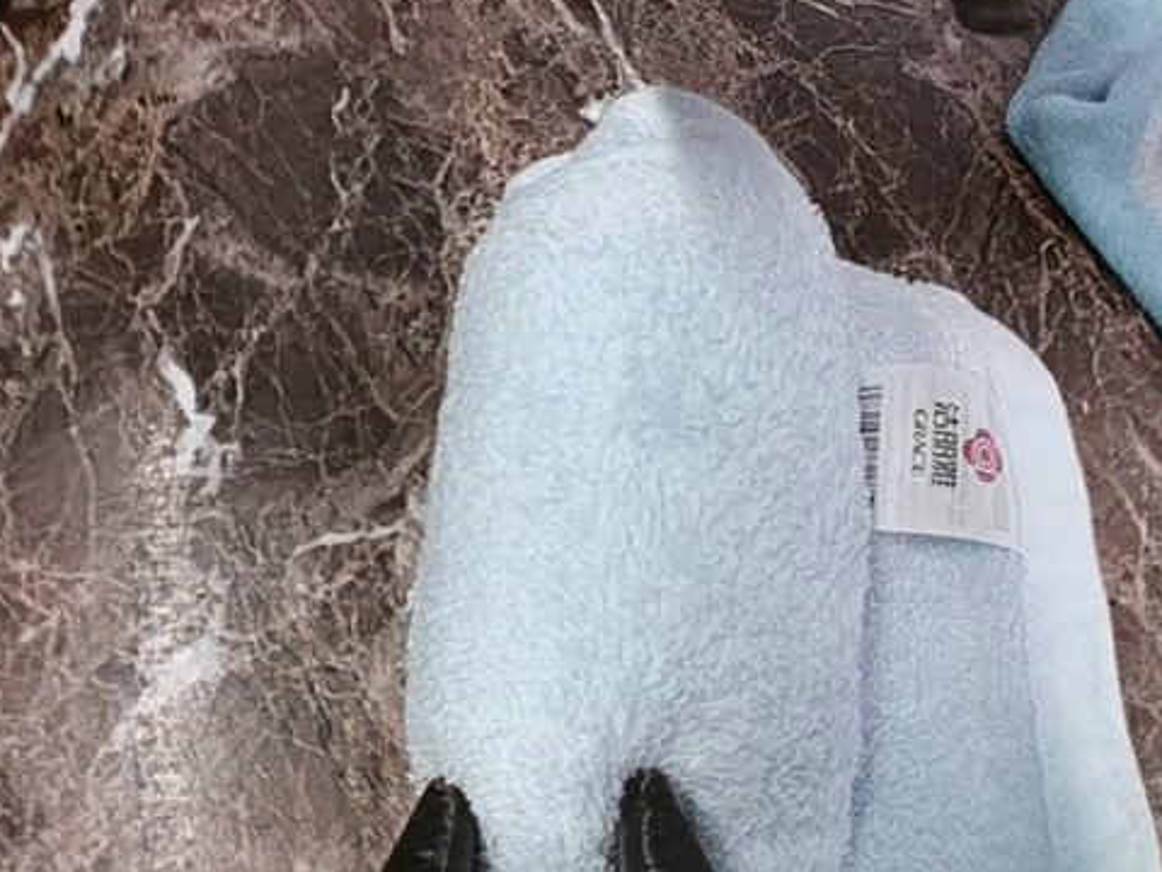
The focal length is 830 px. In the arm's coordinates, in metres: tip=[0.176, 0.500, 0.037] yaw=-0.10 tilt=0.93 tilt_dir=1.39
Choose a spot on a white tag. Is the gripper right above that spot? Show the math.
White tag: pixel (933, 427)
Spot straight below the gripper: (543, 813)
Gap right in the image ≈ 0.067 m
Gap up in the image ≈ 0.058 m
Image right, in the arm's axes = (cos(yaw), sin(yaw)) = (cos(-0.10), sin(-0.10)) = (0.995, -0.100)
Image up, in the arm's axes = (-sin(yaw), cos(yaw)) = (0.100, 0.995)
Move = gap right · image right + gap up · image up = 0.067 · (0.995, -0.100) + 0.058 · (0.100, 0.995) = (0.072, 0.051) m
Target = tip + move = (0.176, 0.500) + (0.072, 0.051) = (0.248, 0.551) m
Distance to move = √(0.072² + 0.051²) = 0.088 m
Lined up (within 0.02 m)? 0.088 ≥ 0.02, so no
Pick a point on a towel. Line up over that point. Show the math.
Towel: pixel (642, 589)
Spot straight below the gripper: (543, 813)
Gap right in the image ≈ 0.009 m
Gap up in the image ≈ 0.025 m
Image right, in the arm's axes = (cos(yaw), sin(yaw)) = (cos(-0.10), sin(-0.10)) = (0.995, -0.100)
Image up, in the arm's axes = (-sin(yaw), cos(yaw)) = (0.100, 0.995)
Move = gap right · image right + gap up · image up = 0.009 · (0.995, -0.100) + 0.025 · (0.100, 0.995) = (0.011, 0.024) m
Target = tip + move = (0.176, 0.500) + (0.011, 0.024) = (0.187, 0.524) m
Distance to move = √(0.011² + 0.024²) = 0.026 m
Lined up to begin with (within 0.02 m)? 0.026 ≥ 0.02, so no
